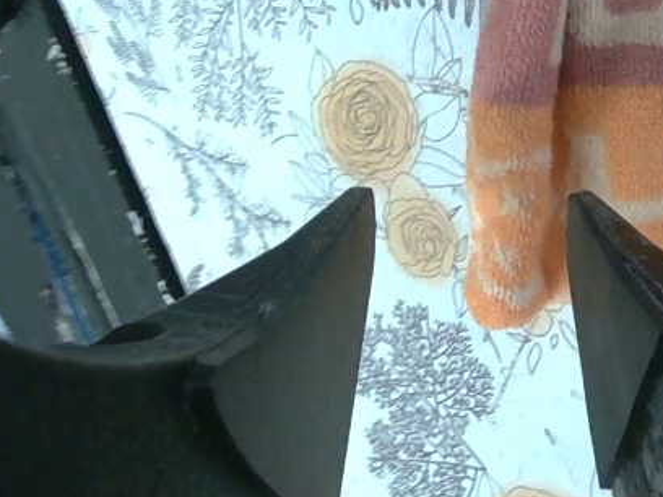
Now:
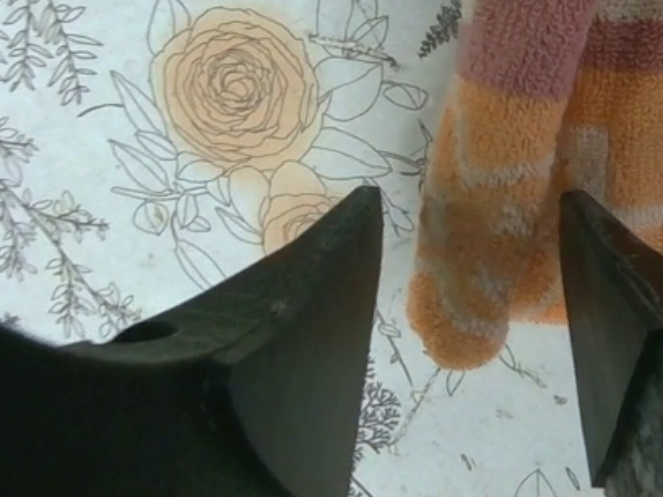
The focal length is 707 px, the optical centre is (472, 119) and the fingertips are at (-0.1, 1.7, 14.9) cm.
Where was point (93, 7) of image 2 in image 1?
[277, 67]
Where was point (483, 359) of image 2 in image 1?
[510, 322]
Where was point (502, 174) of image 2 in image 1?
[497, 167]
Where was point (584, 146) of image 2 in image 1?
[587, 151]
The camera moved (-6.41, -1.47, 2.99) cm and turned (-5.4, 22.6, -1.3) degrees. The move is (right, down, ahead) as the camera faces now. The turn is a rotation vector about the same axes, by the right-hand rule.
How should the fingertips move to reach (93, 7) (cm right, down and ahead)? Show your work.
Same point in image 1: (277, 67)
Lens distortion: small
With the camera's turn undone = (277, 67) rotated by (5.4, -22.6, 1.3) degrees = (-84, -30)
Disparity in x = -84 − 93 = -177 px
Pixels from centre = -84 − 472 = -556 px
Depth = (focal length × move right − pixels from centre × move ahead) / disparity = (707 × (-6.41) − (-556) × 2.99) / (-177) = (-4531.87 − (-1662.44)) / (-177) = -2869.43 / (-177) = 16.2 cm
Right of the camera = (x − centre x) × depth / focal length = (93 − 472) × 16.2 / 707 = -8.7 cm
Down from the camera = (y − centre y) × depth / focal length = (7 − 119) × 16.2 / 707 = -2.6 cm
From the fingertips = (right, down, depth) − fingertips = (-8.7, -2.6, 16.2) − (-0.1, 1.7, 14.9) = (-8.6, -4.3, 1.3) cm
Between the fingers? no
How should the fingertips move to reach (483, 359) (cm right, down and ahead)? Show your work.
Same point in image 1: (510, 322)
Lens distortion: small
With the camera's turn undone = (510, 322) rotated by (5.4, -22.6, 1.3) degrees = (219, 258)
Disparity in x = 219 − 483 = -264 px
Pixels from centre = 219 − 472 = -253 px
Depth = (focal length × move right − pixels from centre × move ahead) / disparity = (707 × (-6.41) − (-253) × 2.99) / (-264) = (-4531.87 − (-756.47)) / (-264) = -3775.4 / (-264) = 14.3 cm
Right of the camera = (x − centre x) × depth / focal length = (483 − 472) × 14.3 / 707 = 0.2 cm
Down from the camera = (y − centre y) × depth / focal length = (359 − 119) × 14.3 / 707 = 4.9 cm
From the fingertips = (right, down, depth) − fingertips = (0.2, 4.9, 14.3) − (-0.1, 1.7, 14.9) = (0.3, 3.2, -0.6) cm
Between the fingers? maybe
